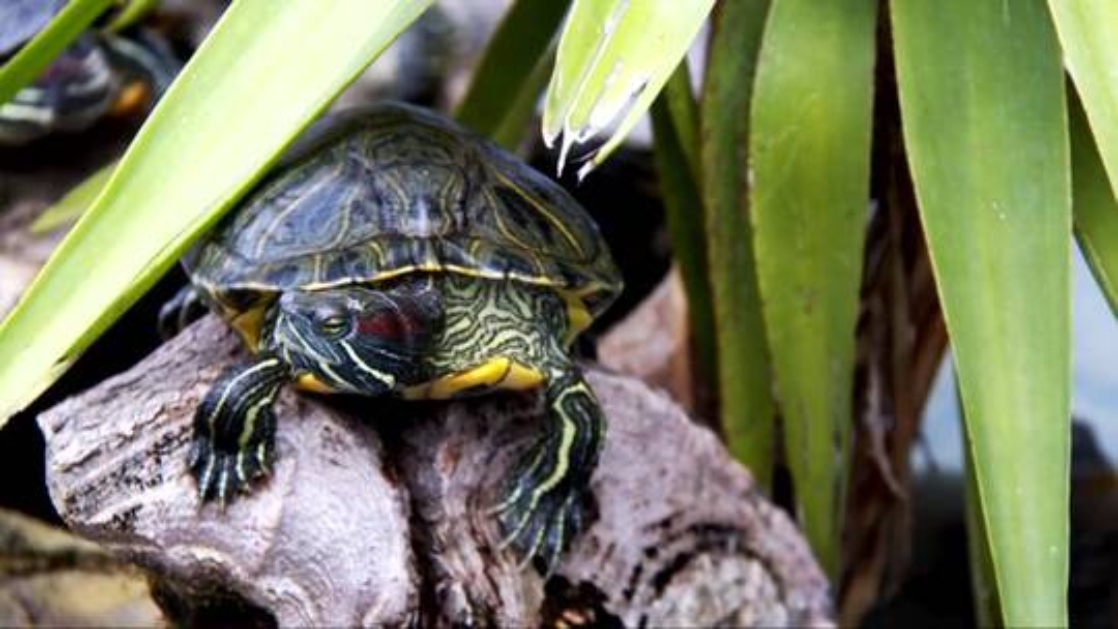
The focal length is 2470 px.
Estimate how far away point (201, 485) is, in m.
0.786
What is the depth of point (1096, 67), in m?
0.700
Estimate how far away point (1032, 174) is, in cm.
75.0
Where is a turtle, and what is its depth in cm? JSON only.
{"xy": [408, 301], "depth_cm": 81.8}
